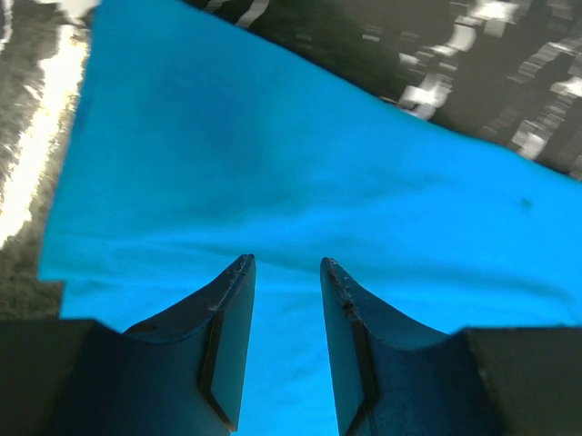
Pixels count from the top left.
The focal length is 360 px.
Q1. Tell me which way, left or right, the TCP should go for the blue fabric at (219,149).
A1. Left.

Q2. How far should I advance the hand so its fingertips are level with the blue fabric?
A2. Roughly 3.8 cm.

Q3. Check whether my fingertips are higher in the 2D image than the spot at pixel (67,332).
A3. Yes.

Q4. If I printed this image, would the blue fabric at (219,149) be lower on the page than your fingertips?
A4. No.

